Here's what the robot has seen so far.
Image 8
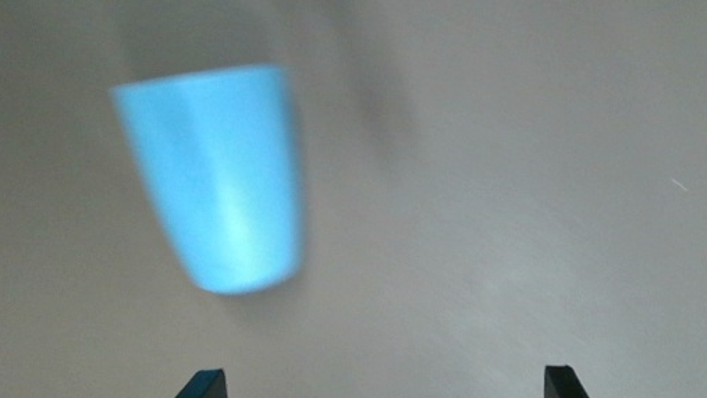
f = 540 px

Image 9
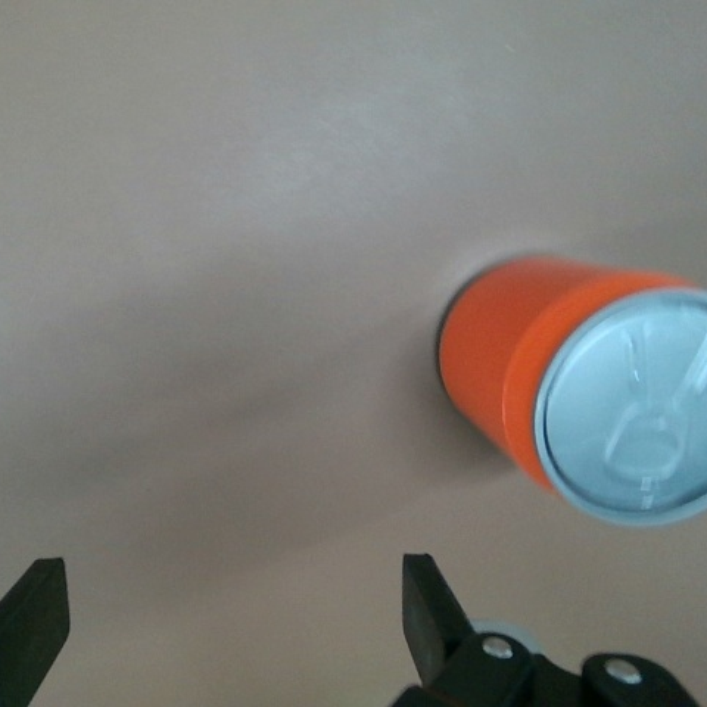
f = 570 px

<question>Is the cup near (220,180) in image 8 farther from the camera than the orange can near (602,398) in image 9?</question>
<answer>no</answer>
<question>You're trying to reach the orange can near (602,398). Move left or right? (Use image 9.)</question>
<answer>right</answer>
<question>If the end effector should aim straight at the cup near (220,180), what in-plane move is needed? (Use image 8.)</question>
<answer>left by 8.7 cm; up by 4.8 cm</answer>
